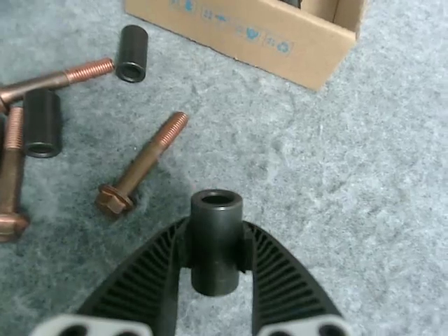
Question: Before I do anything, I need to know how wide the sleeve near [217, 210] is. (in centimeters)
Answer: Roughly 2.1 cm.

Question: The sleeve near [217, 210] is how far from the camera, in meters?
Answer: I'd say 0.113 m.

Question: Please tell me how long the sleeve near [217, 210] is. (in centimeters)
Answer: It comes to about 4.1 cm.

